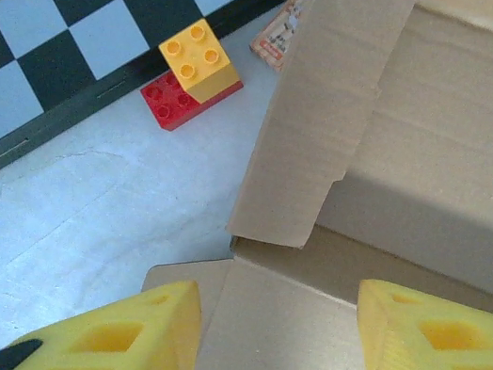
To grab the red block at (x=171, y=104), should the gripper head right or left in the camera's view?
left

Which side of the gripper, right or left, faces away from the red block at (x=171, y=104) in the camera image?
right

